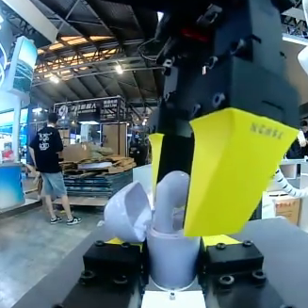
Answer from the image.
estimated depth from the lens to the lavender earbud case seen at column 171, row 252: 0.2 feet
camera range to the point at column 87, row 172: 10.5 feet
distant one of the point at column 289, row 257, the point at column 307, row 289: the point at column 289, row 257
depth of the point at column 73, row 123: 18.7 feet
